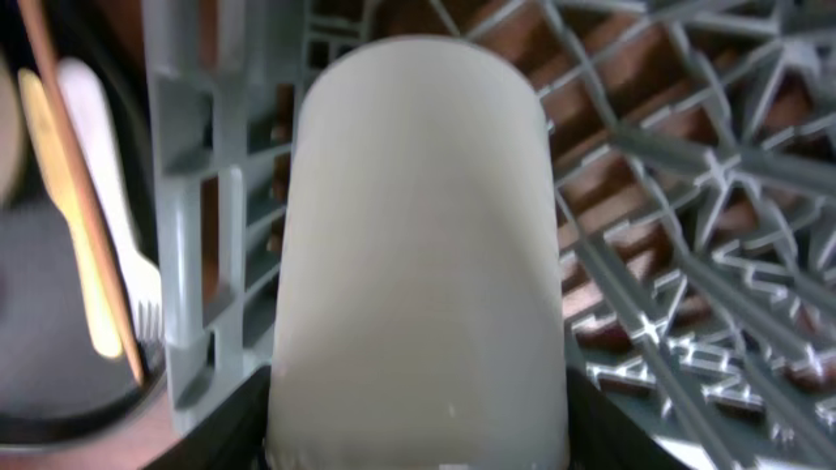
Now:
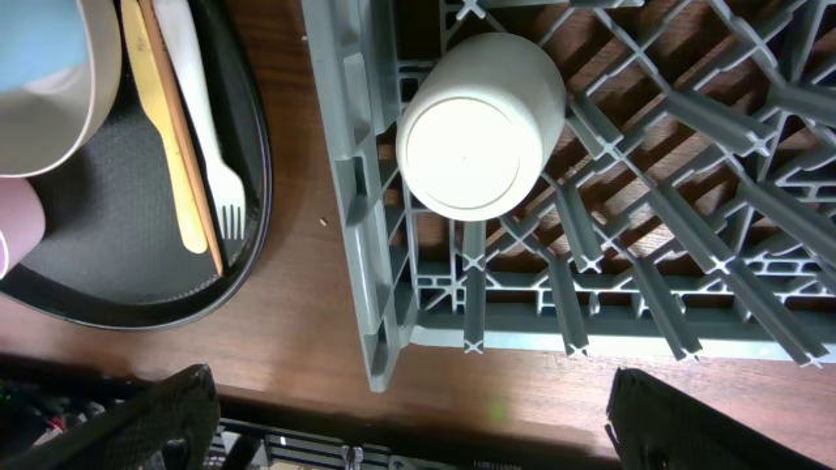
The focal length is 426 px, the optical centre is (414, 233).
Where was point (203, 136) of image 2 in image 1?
[116, 228]
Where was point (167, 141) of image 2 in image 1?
[76, 231]
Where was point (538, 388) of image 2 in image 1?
out of view
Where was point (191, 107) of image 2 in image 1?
[101, 196]
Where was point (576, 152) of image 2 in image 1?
hidden
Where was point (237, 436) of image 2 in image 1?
out of view
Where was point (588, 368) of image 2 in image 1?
out of view
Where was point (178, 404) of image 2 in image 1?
on the gripper
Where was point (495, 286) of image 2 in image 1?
hidden
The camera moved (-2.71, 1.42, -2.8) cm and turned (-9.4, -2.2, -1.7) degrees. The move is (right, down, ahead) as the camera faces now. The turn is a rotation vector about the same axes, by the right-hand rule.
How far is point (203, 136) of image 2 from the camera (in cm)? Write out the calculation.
In image 1: (116, 228)
Lens distortion: small
With the camera's turn undone = (116, 228) rotated by (9.4, 2.2, 1.7) degrees = (136, 150)
Parallax in x = 136 − 203 = -67 px
Pixels from centre = 136 − 414 = -278 px
Depth = (focal length × move right − pixels from centre × move ahead) / parallax = (426 × (-2.71) − (-278) × (-2.8)) / (-67) = (-1154.46 − 778.4) / (-67) = -1932.86 / (-67) = 28.8 cm
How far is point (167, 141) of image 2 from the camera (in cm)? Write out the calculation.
In image 1: (76, 231)
Lens distortion: small
With the camera's turn undone = (76, 231) rotated by (9.4, 2.2, 1.7) degrees = (98, 152)
Parallax in x = 98 − 167 = -69 px
Pixels from centre = 98 − 414 = -316 px
Depth = (focal length × move right − pixels from centre × move ahead) / parallax = (426 × (-2.71) − (-316) × (-2.8)) / (-69) = (-1154.46 − 884.8) / (-69) = -2039.26 / (-69) = 29.6 cm
